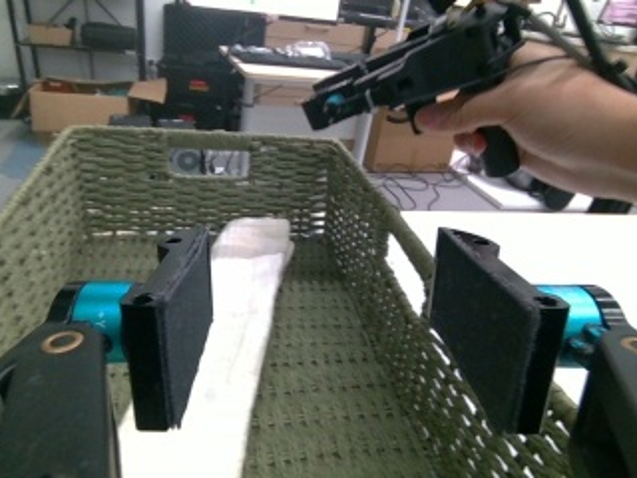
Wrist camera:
Question: please estimate depth for the spot at (160, 357)
Answer: ~7.1 centimetres.

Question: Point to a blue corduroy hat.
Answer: Blue corduroy hat not found.

Question: Find the towel. Give the pixel, then the depth in cm.
Answer: (249, 289), 36.7 centimetres

